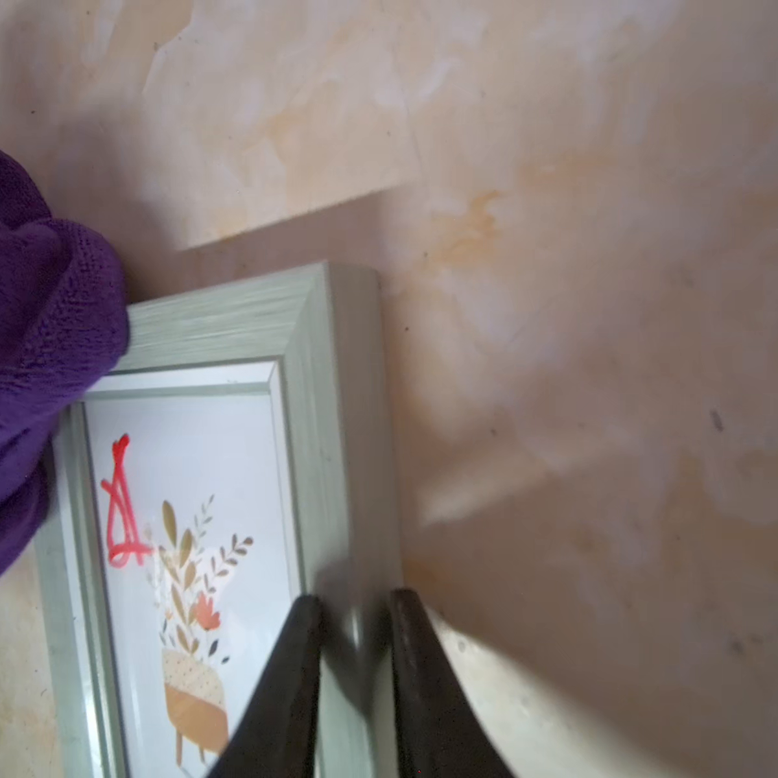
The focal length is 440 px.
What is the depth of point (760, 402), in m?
0.069
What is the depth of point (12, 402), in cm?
11.0
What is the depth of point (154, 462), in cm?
13.8
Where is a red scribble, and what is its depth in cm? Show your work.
Position in the image: (117, 487)
Opposite edges: (119, 439), (130, 554)
Size in pixels = √((130 − 119)² + (554 − 439)²) = 116 px
Actual size ≈ 3.8 cm
Depth = focal length × actual size ÷ size in pixels = 440 × 3.8 ÷ 116 = 14.4 cm
